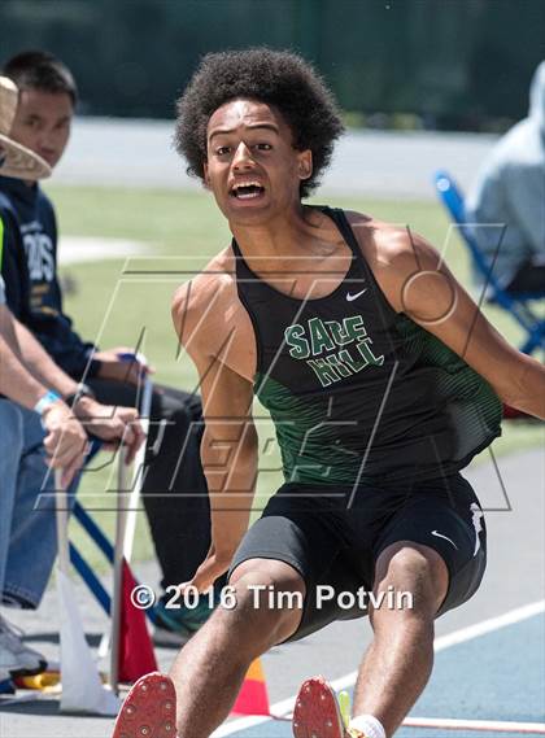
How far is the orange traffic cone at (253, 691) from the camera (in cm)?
1139.1
